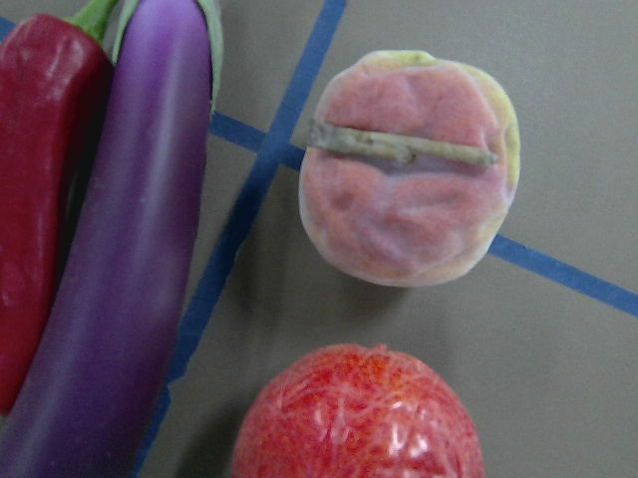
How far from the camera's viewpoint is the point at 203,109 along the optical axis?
6.60 inches

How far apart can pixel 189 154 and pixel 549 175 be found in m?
0.160

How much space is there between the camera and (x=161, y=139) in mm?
153

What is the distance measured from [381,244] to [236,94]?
0.337 ft

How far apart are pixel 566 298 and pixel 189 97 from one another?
177 mm

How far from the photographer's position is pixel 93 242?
144 millimetres

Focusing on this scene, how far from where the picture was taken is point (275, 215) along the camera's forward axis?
192 mm

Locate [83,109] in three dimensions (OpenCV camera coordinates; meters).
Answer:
(-0.082, -0.045, 0.160)

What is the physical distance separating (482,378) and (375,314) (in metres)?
0.053

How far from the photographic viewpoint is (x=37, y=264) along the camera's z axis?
150 millimetres

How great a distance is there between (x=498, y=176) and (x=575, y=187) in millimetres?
100

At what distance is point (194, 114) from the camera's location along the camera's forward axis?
0.534ft

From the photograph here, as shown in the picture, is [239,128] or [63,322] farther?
[239,128]

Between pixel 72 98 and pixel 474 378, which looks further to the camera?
pixel 474 378

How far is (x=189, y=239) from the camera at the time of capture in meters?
0.159

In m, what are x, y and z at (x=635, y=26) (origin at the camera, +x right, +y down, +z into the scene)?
(0.163, -0.109, 0.235)

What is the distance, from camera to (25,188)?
0.487 ft

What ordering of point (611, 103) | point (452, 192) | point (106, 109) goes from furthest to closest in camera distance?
point (611, 103) > point (106, 109) > point (452, 192)

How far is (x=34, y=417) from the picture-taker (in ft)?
0.437

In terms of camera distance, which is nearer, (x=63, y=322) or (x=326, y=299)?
(x=63, y=322)

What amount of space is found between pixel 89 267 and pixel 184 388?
0.204ft

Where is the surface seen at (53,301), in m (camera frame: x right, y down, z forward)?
(-0.088, 0.021, 0.152)

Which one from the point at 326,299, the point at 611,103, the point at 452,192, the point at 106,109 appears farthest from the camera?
the point at 611,103
